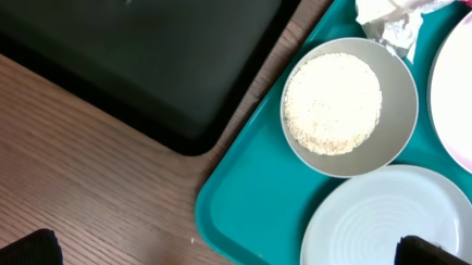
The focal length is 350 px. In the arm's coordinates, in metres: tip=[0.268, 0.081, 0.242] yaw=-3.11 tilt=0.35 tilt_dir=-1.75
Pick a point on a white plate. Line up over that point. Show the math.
White plate: pixel (399, 201)
Going straight down, the gripper lands at: (207, 129)
Error right in the picture ~ 0.196 m
Error up in the picture ~ -0.072 m
Picture right, in the arm's axes = (cos(yaw), sin(yaw)) = (cos(-3.11), sin(-3.11)) = (-1.000, -0.032)
Picture up, in the arm's axes = (-sin(yaw), cos(yaw)) = (0.032, -1.000)
Move = error right * picture right + error up * picture up = 0.196 * (-1.000, -0.032) + (-0.072) * (0.032, -1.000) = (-0.198, 0.066) m
Goal = tip + move = (0.268, 0.081) + (-0.198, 0.066) = (0.070, 0.147) m
Length of the move = sqrt((-0.198)**2 + 0.066**2) = 0.209 m
Lined up to begin with (within 0.02 m)? 0.209 >= 0.02, so no
